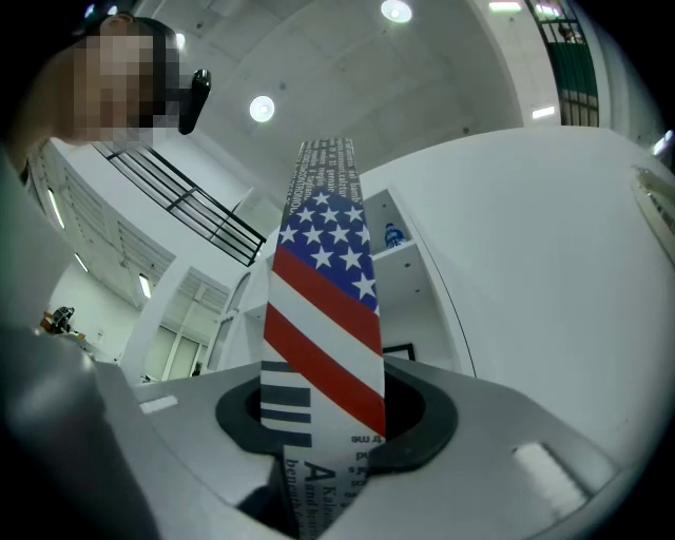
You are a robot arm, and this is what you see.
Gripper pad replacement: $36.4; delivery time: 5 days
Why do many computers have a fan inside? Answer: The fan moves air over the hot parts to keep them from overheating.
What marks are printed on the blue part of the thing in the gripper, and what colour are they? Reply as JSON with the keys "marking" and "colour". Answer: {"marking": "stars", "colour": "white"}
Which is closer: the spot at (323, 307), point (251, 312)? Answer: The spot at (323, 307)
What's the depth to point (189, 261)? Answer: 171.3 centimeters
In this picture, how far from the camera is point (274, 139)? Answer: 241.3 centimeters
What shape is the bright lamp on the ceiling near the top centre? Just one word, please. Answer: Round
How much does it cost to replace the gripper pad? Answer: Replacing the gripper pad costs $36.4.
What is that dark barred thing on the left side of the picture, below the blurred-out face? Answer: It is a metal railing along an upper level.
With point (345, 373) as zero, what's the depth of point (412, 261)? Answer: 29.0 centimeters
